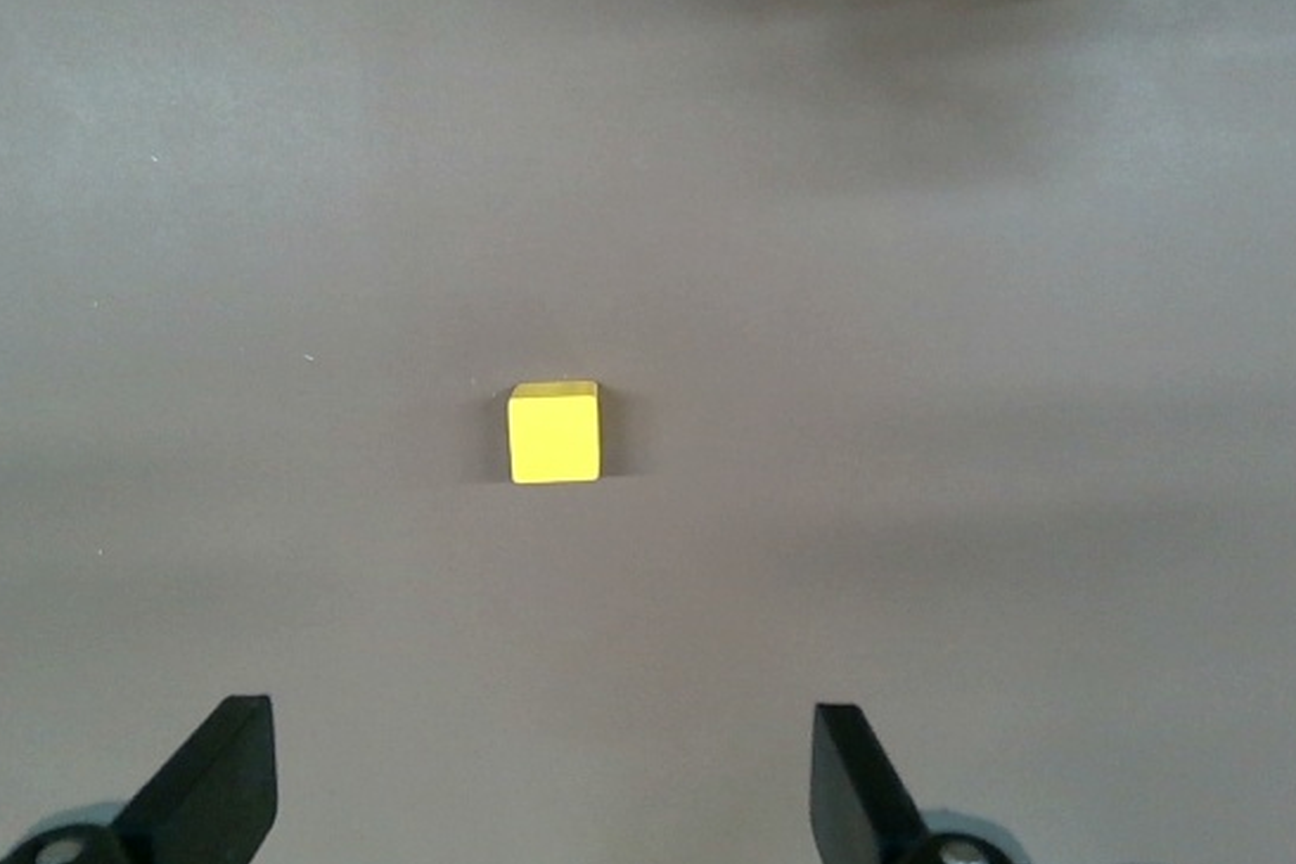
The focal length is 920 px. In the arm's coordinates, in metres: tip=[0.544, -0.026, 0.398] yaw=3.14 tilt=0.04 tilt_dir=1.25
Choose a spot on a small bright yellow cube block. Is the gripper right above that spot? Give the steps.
Small bright yellow cube block: pixel (550, 417)
Spot straight below the gripper: (594, 401)
Gap right in the image ≈ -0.025 m
Gap up in the image ≈ -0.009 m
Image right, in the arm's axes = (cos(yaw), sin(yaw)) = (cos(3.14), sin(3.14)) = (-1.000, 0.002)
Image up, in the arm's axes = (-sin(yaw), cos(yaw)) = (-0.002, -1.000)
Move = gap right × image right + gap up × image up = -0.025 × (-1.000, 0.002) + (-0.009) × (-0.002, -1.000) = (0.025, 0.009) m
Target = tip + move = (0.544, -0.026) + (0.025, 0.009) = (0.569, -0.017) m
Distance to move = √(0.025² + 0.009²) = 0.027 m
Lined up (within 0.02 m)? 0.027 ≥ 0.02, so no
